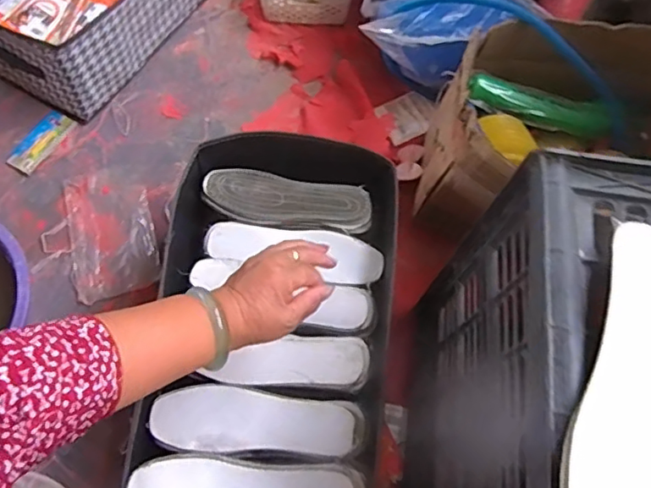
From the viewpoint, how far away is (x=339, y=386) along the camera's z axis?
65.2cm

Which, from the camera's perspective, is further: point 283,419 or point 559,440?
point 283,419

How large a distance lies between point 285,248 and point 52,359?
22.7cm

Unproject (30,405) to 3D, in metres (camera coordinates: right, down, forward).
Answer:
(-0.200, 0.109, 0.377)

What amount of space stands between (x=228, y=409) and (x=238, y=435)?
2.9cm

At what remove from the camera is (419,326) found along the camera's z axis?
790 millimetres

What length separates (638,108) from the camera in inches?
32.90

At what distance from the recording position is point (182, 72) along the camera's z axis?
3.266 feet

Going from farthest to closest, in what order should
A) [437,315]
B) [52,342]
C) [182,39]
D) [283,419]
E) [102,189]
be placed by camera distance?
1. [182,39]
2. [102,189]
3. [437,315]
4. [283,419]
5. [52,342]

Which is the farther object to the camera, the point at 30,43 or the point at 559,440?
the point at 30,43

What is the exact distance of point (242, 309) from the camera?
494 mm

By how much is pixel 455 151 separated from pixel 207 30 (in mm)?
580

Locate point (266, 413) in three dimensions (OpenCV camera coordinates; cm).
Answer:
(-6.7, 18.6, 63.5)

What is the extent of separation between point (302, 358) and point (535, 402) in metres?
0.334

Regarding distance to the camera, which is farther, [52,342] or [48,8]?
[48,8]

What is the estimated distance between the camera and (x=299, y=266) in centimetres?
52.4

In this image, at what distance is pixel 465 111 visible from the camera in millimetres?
680

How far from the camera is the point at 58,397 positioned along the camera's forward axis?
39.2 centimetres

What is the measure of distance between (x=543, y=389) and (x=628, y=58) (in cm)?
59.8

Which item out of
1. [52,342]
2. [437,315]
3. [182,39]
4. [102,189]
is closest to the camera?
[52,342]

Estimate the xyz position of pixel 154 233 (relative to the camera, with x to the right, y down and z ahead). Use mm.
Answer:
(-273, -17, 882)

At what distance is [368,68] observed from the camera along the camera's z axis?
1015 mm

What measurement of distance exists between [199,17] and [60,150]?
1.222 feet
